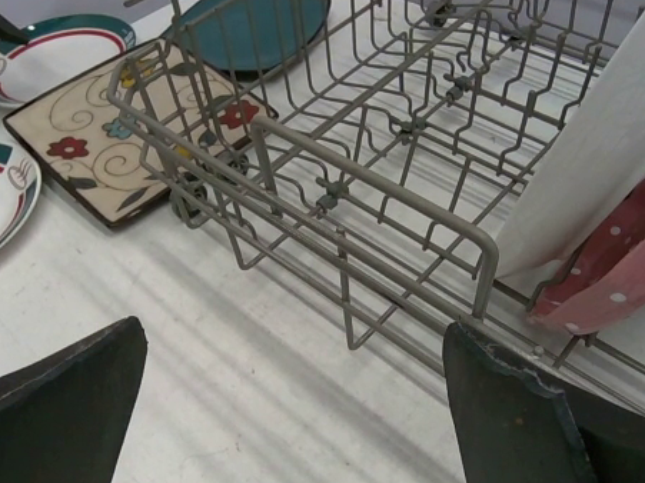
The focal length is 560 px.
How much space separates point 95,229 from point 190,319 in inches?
5.87

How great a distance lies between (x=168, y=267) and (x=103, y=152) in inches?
6.60

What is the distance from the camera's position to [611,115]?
224mm

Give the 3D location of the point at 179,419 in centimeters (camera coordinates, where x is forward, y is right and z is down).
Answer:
(38.6, -10.1, 12.5)

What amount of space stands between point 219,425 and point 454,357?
28.0 centimetres

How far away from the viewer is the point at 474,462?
0.122 meters

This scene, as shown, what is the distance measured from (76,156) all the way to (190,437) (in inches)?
12.80

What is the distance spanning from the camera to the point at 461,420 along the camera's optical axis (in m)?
0.132

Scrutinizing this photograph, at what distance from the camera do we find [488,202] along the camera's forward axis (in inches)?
18.87

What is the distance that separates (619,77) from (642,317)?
0.252 meters

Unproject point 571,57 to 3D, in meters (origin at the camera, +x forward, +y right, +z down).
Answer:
(0.594, 0.259, -0.191)

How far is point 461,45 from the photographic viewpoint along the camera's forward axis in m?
0.599

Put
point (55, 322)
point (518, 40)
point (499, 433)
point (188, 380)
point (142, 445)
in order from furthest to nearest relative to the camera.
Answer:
point (518, 40) → point (55, 322) → point (188, 380) → point (142, 445) → point (499, 433)

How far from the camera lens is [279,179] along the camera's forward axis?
53.4cm

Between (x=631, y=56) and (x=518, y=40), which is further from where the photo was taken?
(x=518, y=40)

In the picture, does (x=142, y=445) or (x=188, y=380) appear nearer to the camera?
(x=142, y=445)

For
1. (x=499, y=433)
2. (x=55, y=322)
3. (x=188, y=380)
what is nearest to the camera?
(x=499, y=433)

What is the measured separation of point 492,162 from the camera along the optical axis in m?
0.507

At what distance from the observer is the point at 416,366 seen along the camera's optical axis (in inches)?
15.74

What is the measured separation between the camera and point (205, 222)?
0.508 metres

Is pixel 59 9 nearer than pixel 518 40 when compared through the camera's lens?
No

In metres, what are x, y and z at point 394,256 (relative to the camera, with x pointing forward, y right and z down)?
(0.446, 0.057, 0.012)

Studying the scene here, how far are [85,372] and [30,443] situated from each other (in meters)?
0.023
